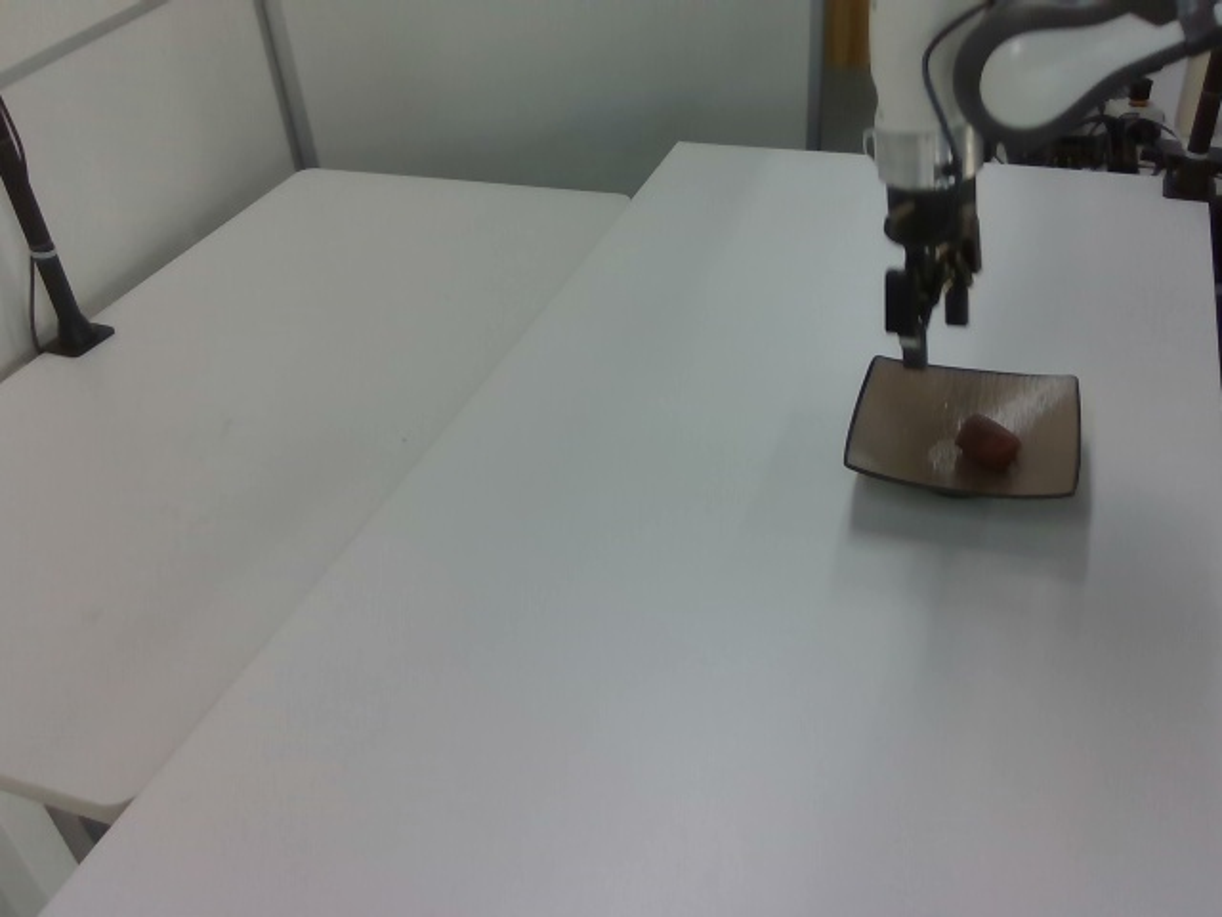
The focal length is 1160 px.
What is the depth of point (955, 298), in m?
1.11
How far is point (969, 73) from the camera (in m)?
0.85
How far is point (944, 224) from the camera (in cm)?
99.7
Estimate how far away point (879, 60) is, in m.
0.95
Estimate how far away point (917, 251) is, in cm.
101.6
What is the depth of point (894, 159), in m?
0.98
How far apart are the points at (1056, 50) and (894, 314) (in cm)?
27.3
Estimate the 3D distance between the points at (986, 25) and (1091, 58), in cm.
7.7
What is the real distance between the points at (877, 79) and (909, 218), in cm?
12.1
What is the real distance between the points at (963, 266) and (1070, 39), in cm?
28.1
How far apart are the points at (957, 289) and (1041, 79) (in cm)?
30.5
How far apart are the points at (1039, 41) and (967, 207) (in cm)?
20.1
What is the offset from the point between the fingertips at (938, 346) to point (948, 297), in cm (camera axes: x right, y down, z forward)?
1.4, -4.9, 1.7
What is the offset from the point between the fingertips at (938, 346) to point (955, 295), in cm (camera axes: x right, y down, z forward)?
1.9, -5.0, 1.1
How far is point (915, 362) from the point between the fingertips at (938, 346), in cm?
5.8
